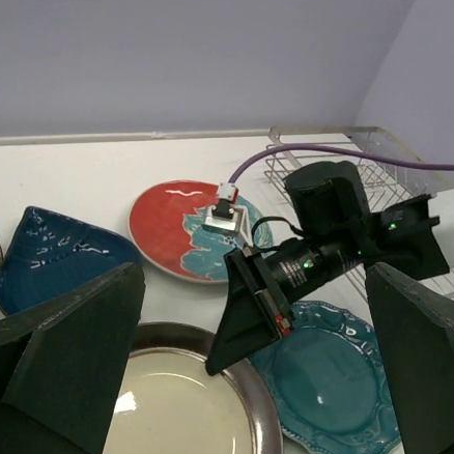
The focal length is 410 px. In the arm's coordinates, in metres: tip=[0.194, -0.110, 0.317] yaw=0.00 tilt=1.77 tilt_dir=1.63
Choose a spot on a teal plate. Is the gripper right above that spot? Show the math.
Teal plate: pixel (323, 372)
Going straight down, the gripper lands: below the picture
Offset right in the picture: about 0.168 m
Offset up in the picture: about 0.159 m
Picture right, in the arm's axes = (cos(yaw), sin(yaw)) = (cos(0.00), sin(0.00)) = (1.000, 0.000)
Picture up, in the arm's axes = (-sin(yaw), cos(yaw)) = (0.000, 1.000)
Move = offset right * picture right + offset up * picture up = 0.168 * (1.000, 0.000) + 0.159 * (0.000, 1.000) = (0.168, 0.159) m
Target = tip + move = (0.194, -0.110) + (0.168, 0.159) = (0.362, 0.049) m
Length of the move = sqrt(0.168^2 + 0.159^2) = 0.231 m
Lined up (within 0.02 m)? 0.231 >= 0.02, so no
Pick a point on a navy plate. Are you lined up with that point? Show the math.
Navy plate: pixel (58, 252)
Going straight down, the gripper lands: below the picture
Offset right in the picture: about -0.167 m
Offset up in the picture: about 0.240 m
Picture right, in the arm's axes = (cos(yaw), sin(yaw)) = (cos(0.00), sin(0.00)) = (1.000, 0.000)
Picture up, in the arm's axes = (-sin(yaw), cos(yaw)) = (0.000, 1.000)
Move = offset right * picture right + offset up * picture up = -0.167 * (1.000, 0.000) + 0.240 * (0.000, 1.000) = (-0.167, 0.240) m
Target = tip + move = (0.194, -0.110) + (-0.167, 0.240) = (0.027, 0.130) m
Length of the move = sqrt((-0.167)^2 + 0.240^2) = 0.292 m
Lined up (within 0.02 m)? 0.292 >= 0.02, so no
